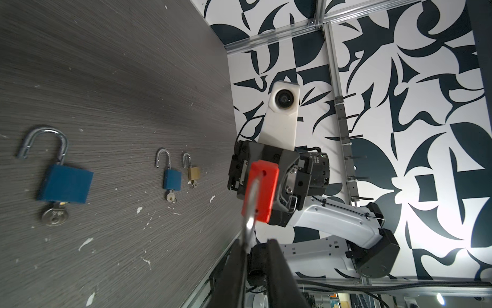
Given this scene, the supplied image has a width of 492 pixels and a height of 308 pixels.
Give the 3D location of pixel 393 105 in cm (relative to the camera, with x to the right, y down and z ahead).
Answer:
(58.5, -17.7, 66.9)

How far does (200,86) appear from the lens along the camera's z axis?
532 mm

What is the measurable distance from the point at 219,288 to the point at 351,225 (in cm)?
34.2

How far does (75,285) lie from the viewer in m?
0.212

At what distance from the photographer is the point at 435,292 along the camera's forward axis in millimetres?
626

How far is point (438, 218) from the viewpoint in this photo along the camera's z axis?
2.089 feet

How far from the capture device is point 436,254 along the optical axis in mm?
641

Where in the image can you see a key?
[55,216]

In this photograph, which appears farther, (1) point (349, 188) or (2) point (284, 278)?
(1) point (349, 188)

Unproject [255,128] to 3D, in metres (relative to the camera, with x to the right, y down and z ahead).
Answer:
(0.044, -0.113, 0.836)

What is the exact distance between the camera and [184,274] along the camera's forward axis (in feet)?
1.238

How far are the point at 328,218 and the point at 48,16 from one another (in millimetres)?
476

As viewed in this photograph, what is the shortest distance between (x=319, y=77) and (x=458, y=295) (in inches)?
35.97

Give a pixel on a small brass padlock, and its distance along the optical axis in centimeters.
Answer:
(193, 172), 43.6 centimeters

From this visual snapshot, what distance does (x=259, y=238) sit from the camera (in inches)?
33.31

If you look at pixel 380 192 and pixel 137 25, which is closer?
pixel 137 25

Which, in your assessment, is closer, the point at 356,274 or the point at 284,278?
the point at 284,278

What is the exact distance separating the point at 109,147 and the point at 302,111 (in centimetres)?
69.7

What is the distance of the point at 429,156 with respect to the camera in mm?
640
